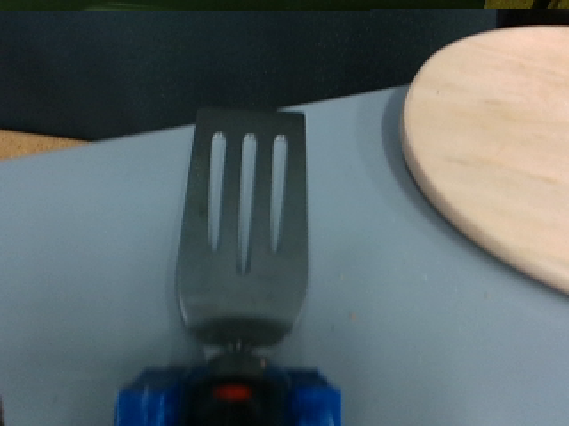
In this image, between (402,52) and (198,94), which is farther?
(198,94)

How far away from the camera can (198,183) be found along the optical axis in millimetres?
193

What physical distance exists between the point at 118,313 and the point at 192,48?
265 millimetres

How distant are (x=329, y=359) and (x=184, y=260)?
5.6cm

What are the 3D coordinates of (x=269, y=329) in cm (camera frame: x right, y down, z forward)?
(-0.8, 3.7, 16.9)

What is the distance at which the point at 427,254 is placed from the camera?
190mm

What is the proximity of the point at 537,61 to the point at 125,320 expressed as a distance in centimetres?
18.3

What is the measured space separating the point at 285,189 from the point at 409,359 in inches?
2.83

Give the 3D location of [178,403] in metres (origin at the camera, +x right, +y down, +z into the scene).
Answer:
(-0.027, 0.046, 0.130)

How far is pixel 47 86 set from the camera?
0.435 meters

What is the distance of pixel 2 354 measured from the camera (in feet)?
0.536

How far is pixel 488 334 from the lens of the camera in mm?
178

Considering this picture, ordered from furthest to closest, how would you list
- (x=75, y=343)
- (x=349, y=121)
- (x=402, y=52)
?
(x=402, y=52) > (x=349, y=121) > (x=75, y=343)

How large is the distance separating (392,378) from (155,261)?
0.085m

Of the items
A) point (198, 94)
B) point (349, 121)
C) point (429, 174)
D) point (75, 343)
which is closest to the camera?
point (75, 343)

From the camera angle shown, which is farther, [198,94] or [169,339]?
[198,94]

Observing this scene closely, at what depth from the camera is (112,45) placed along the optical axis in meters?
0.393

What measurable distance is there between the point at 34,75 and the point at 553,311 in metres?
0.402

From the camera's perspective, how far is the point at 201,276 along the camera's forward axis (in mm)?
175

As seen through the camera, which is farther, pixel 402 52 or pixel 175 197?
pixel 402 52

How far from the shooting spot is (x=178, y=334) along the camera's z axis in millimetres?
171

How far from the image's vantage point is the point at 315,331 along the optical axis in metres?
0.175

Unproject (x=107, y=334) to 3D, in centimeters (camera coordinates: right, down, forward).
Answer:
(-5.7, 3.8, 16.9)
